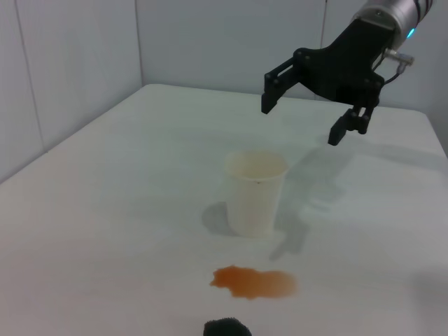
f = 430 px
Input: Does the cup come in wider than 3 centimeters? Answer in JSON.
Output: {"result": true}
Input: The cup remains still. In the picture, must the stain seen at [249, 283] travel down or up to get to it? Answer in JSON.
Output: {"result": "up"}
